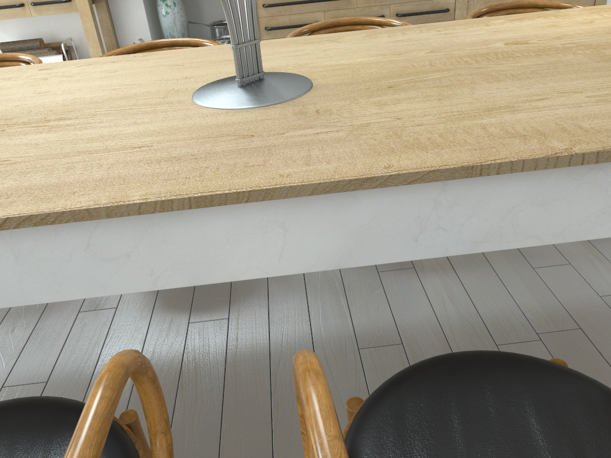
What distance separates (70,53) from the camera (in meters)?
4.25

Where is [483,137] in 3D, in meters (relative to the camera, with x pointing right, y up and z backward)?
(0.28, 0.12, -0.82)

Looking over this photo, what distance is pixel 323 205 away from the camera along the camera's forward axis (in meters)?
0.81

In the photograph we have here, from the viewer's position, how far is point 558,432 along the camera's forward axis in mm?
711

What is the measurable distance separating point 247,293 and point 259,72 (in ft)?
2.95

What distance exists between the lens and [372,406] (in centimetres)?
78

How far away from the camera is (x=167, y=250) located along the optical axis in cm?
83

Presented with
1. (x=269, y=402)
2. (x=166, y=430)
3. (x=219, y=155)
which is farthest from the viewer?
(x=269, y=402)

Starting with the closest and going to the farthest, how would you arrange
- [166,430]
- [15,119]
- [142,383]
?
[142,383], [166,430], [15,119]

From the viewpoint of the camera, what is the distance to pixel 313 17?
3.86m

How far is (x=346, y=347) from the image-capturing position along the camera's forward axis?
157 centimetres

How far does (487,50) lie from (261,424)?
1090 mm

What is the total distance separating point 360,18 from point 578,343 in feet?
4.87

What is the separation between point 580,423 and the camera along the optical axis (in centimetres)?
72

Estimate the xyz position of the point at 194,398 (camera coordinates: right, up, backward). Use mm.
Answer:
(-304, -507, -1446)

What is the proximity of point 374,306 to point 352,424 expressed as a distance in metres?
0.96

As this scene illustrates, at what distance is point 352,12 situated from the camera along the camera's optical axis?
387cm

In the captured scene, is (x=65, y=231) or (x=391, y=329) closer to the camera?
(x=65, y=231)

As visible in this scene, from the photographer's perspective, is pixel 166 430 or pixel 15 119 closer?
pixel 166 430

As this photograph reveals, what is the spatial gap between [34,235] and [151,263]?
0.17 meters

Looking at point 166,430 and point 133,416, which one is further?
point 133,416

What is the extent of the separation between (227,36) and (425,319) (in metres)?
3.32

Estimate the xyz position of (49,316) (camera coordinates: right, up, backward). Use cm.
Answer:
(-88, -36, -181)
